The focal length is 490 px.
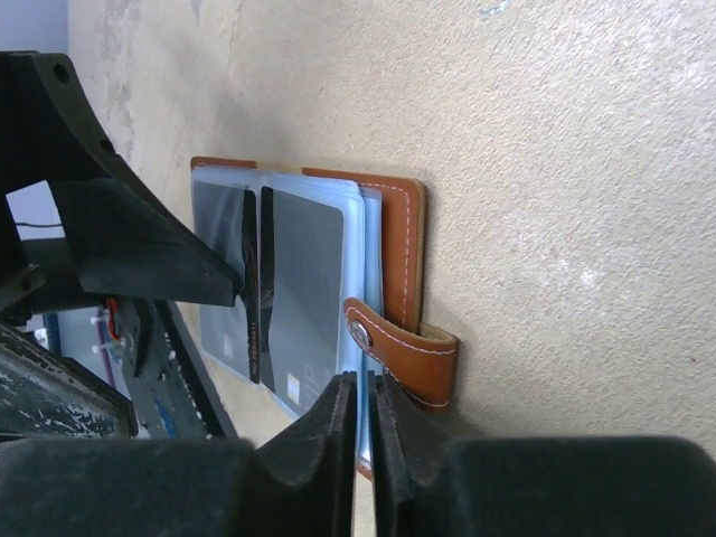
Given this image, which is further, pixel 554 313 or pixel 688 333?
pixel 554 313

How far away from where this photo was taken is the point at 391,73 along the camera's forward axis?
0.14 metres

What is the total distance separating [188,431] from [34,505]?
0.32m

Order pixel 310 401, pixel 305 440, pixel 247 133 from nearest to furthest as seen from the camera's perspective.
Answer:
pixel 305 440 < pixel 310 401 < pixel 247 133

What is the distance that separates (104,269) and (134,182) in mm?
43

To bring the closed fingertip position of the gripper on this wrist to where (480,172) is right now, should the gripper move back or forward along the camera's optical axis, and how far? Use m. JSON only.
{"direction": "back", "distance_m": 0.027}

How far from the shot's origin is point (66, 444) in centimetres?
3.4

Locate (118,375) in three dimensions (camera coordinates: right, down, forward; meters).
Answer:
(-0.240, 0.107, 0.487)

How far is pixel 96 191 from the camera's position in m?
0.20

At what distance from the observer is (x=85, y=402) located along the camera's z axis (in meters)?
0.13

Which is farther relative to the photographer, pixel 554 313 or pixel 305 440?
pixel 554 313

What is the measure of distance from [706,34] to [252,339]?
183mm

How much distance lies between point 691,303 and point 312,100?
135 mm

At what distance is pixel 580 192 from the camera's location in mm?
101

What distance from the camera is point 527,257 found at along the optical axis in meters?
0.11

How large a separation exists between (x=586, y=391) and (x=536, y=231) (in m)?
0.04

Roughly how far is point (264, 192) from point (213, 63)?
9.5 centimetres

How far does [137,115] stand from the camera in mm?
351

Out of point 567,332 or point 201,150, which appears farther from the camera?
point 201,150

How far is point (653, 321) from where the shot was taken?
9.2 centimetres

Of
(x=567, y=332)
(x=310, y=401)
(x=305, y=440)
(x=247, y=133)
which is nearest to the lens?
(x=305, y=440)

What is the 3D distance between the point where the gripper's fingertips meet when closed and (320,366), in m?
0.03

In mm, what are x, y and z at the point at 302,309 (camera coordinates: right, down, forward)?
(-20, 15, 176)

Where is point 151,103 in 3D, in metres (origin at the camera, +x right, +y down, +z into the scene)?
(-0.136, -0.108, 0.323)

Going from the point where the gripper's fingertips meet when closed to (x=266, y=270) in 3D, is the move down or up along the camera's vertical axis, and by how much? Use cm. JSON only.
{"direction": "up", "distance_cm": 2.8}

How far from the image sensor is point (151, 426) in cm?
39.3

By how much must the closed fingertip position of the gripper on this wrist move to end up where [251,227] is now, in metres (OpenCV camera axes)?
(-0.046, -0.045, 0.051)
